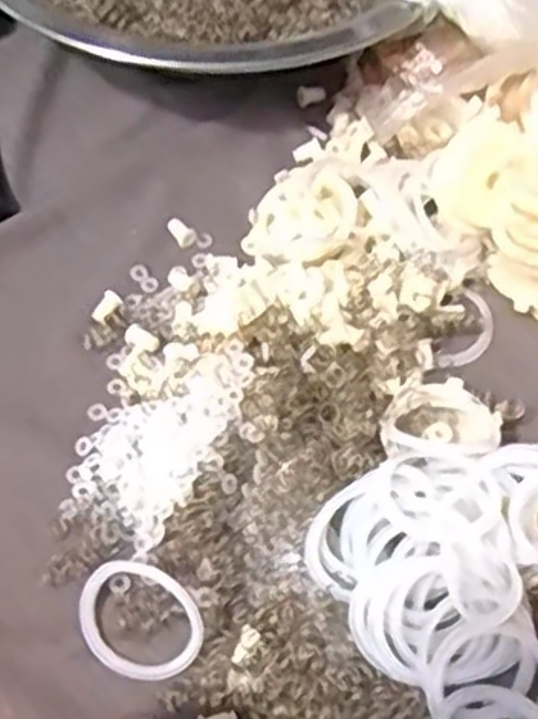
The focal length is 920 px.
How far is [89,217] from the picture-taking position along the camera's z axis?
1.708ft

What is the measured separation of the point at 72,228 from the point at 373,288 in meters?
0.17

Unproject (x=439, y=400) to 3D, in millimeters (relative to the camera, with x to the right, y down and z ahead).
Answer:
(82, 21, 445)

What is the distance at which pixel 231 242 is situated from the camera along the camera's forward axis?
1.676 feet

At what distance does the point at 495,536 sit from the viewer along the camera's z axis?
37.9 centimetres

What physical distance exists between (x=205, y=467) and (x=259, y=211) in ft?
0.54

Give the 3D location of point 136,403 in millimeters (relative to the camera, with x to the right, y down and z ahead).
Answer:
(-64, 22, 445)

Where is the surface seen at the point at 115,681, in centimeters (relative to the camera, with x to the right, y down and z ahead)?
(-6.6, 13.6, 37.3)

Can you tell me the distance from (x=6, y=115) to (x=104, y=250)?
0.13 meters

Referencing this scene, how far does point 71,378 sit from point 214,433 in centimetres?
8.8

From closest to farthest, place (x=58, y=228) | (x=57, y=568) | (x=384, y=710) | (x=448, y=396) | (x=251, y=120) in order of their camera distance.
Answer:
(x=384, y=710) → (x=57, y=568) → (x=448, y=396) → (x=58, y=228) → (x=251, y=120)

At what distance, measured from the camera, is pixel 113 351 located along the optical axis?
0.47 metres

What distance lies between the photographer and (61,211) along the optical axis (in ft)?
1.71

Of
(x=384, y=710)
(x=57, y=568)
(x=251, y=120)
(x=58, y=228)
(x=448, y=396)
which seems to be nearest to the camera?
(x=384, y=710)

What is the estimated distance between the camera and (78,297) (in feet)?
1.58

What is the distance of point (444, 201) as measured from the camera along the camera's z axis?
50.0cm

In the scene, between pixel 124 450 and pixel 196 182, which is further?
pixel 196 182

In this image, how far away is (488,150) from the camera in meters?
0.48

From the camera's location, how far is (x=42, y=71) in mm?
590

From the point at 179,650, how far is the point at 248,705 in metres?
0.04

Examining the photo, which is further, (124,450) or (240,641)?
(124,450)

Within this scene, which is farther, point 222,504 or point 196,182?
point 196,182

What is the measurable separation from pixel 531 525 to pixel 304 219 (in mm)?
205
